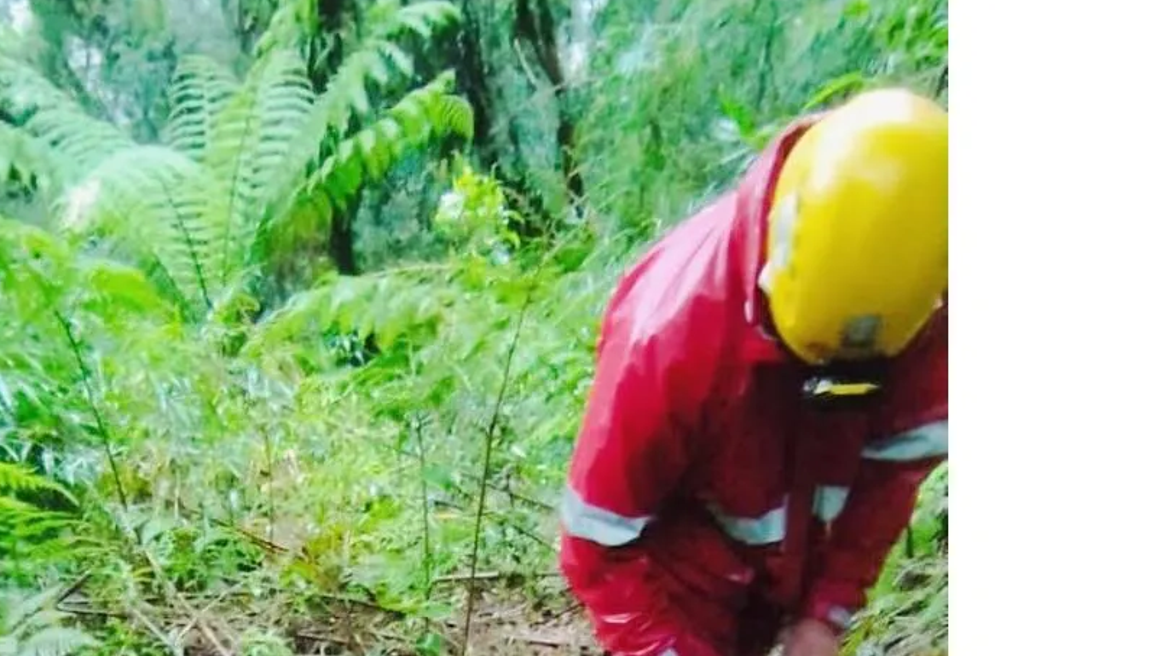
Give me the width of the yellow helmet, please. I need it in feet. Digits only. 0.7
How long is the yellow helmet, measured along its longest visible side in feet? Digits only. 1.0
